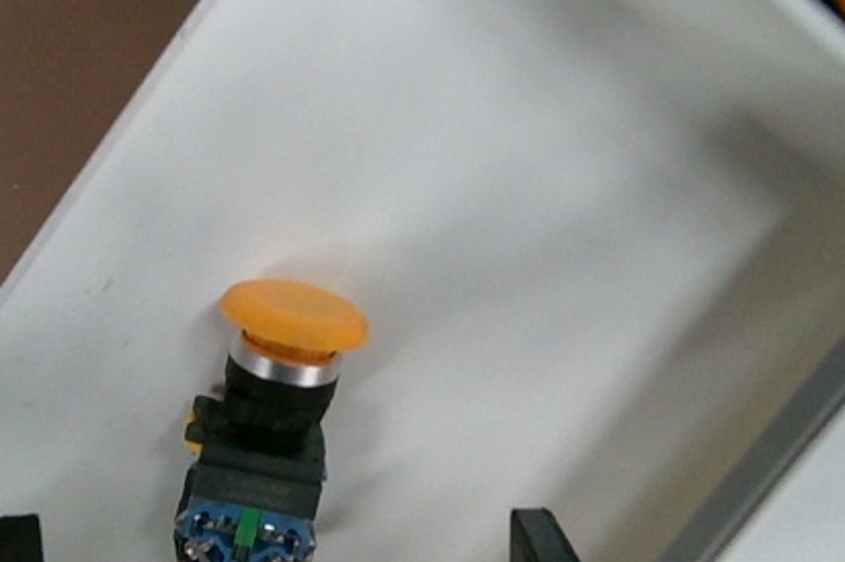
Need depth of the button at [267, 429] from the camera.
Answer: Approx. 0.20 m.
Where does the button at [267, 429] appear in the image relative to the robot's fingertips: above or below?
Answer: Above.
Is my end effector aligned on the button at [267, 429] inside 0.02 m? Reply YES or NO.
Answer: YES.
